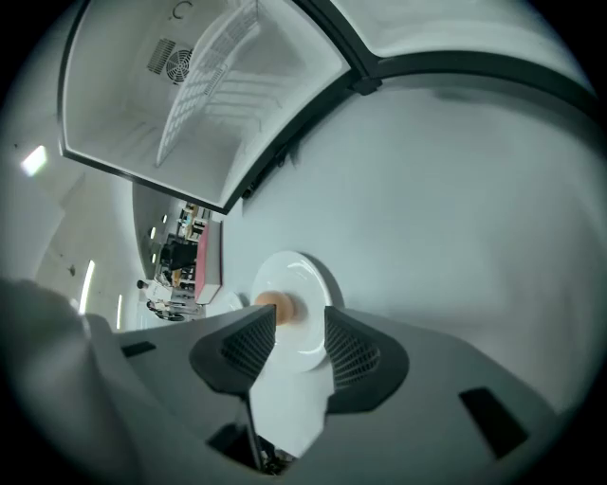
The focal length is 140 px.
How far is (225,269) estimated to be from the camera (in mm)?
379

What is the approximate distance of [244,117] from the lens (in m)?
0.315

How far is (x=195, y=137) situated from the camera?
0.308m

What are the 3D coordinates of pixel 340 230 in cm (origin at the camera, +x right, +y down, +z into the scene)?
(4.4, -0.9, 15.8)

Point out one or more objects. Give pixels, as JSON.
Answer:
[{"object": "open fridge", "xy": [114, 96]}, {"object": "worktop", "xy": [456, 237]}, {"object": "egg", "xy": [278, 306]}]

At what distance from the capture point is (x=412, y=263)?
103 mm

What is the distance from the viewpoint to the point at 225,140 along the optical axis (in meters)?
0.354

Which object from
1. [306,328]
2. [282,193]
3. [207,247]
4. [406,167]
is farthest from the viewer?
[207,247]

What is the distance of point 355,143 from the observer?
165 mm

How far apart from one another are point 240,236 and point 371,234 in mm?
311

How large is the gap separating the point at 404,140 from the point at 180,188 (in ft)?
1.304

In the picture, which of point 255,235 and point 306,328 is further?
point 255,235

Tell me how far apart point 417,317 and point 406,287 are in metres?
0.027

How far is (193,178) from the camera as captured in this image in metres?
0.277

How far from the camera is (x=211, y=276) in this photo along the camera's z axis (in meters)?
0.366

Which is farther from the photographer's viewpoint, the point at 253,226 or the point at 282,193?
the point at 253,226

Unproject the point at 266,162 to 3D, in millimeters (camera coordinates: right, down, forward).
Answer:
(-70, -150, 257)

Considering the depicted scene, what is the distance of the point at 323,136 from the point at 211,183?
0.936 feet
